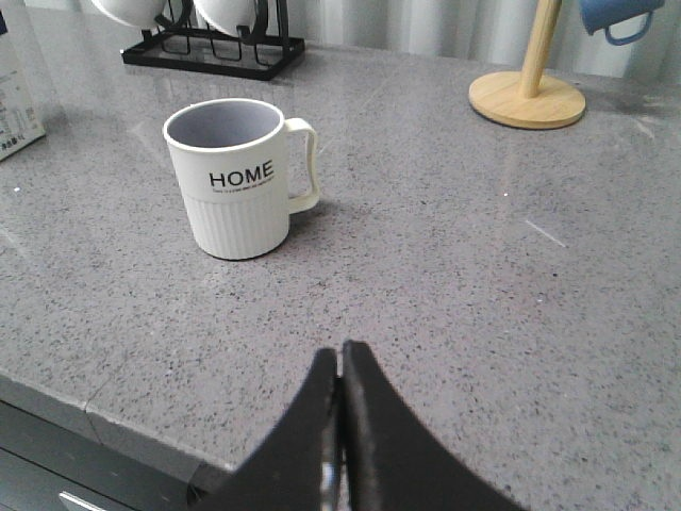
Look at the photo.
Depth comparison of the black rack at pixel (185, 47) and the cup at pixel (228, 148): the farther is the black rack.
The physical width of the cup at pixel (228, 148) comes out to 105 millimeters.
